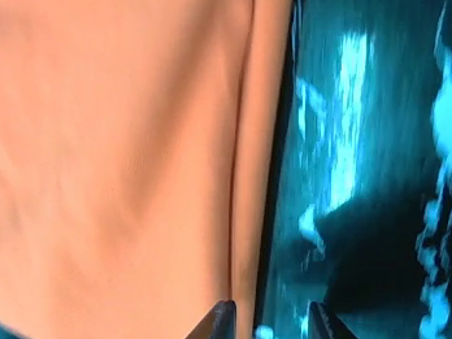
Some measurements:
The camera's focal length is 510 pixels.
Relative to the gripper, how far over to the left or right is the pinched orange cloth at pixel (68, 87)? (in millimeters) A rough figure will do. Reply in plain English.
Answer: My estimate is 61mm left.
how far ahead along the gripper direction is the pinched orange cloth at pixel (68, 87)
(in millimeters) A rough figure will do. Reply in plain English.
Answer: Approx. 54mm.
